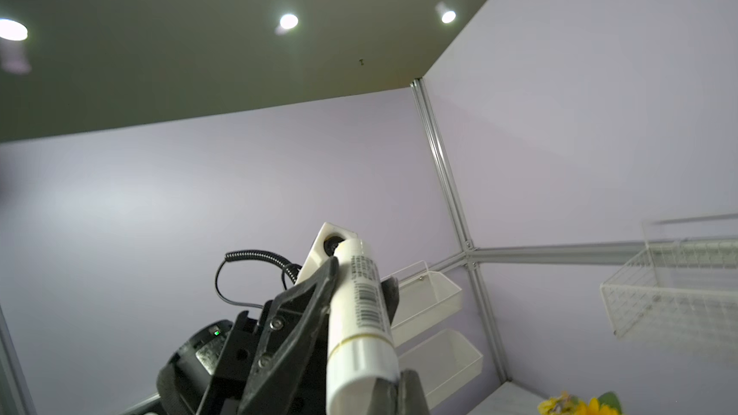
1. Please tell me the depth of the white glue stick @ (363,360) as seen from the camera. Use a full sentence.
The white glue stick @ (363,360) is at a depth of 92 mm.
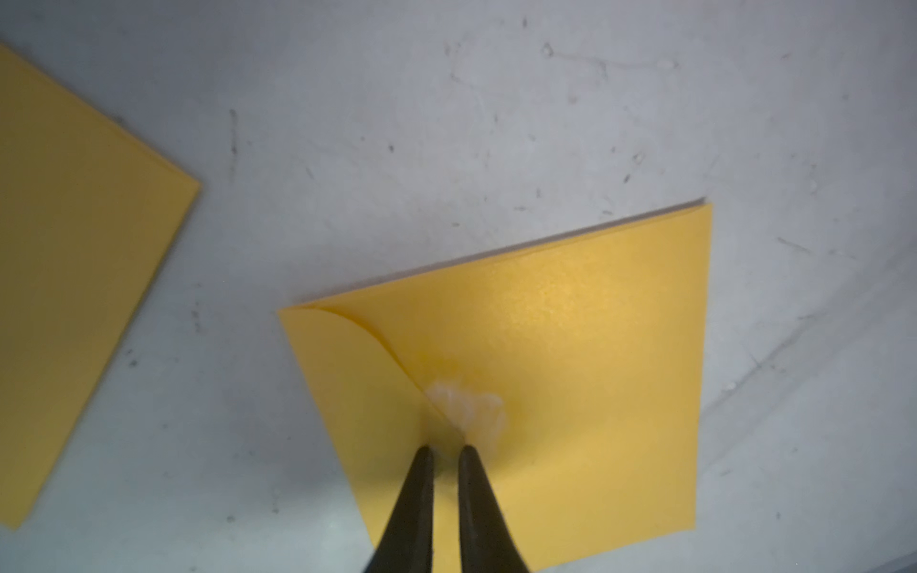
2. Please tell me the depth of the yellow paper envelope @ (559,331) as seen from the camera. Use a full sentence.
The yellow paper envelope @ (559,331) is at a depth of 87 mm.
